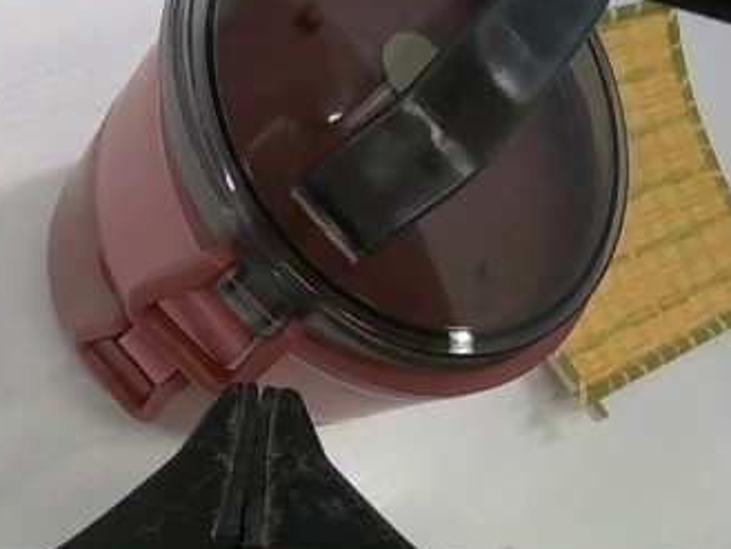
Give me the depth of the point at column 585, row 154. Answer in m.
The camera is 0.265 m from the point at column 585, row 154.
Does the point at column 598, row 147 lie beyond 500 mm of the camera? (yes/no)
No.
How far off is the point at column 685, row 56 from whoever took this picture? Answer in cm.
60.6 cm from the camera.
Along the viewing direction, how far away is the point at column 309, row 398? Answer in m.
0.238 m from the camera.
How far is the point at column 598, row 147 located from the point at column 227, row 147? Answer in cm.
Roughly 12.2 cm.
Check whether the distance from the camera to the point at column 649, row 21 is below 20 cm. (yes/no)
No.
